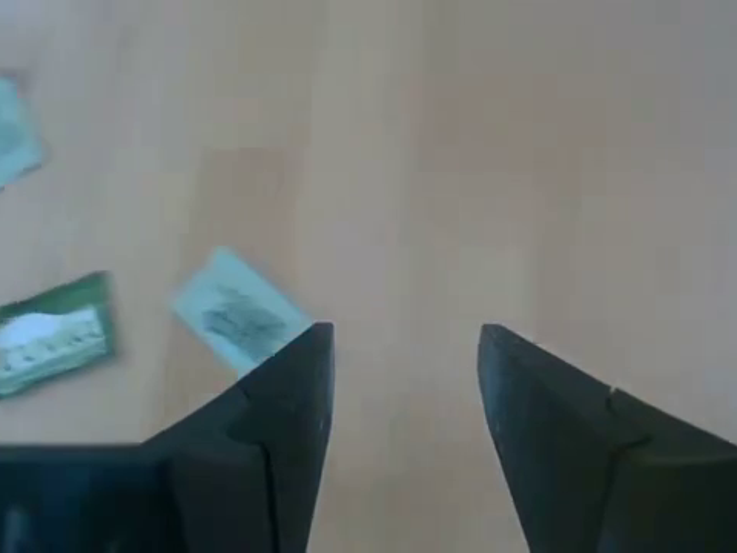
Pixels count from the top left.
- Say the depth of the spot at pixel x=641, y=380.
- 6.9 inches.
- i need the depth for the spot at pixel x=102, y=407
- 7.5 inches.
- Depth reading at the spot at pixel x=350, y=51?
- 9.0 inches.
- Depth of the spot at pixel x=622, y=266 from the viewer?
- 7.4 inches.
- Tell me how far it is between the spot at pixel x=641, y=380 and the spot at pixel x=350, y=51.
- 7.2 inches.
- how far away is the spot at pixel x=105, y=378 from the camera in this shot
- 7.6 inches.
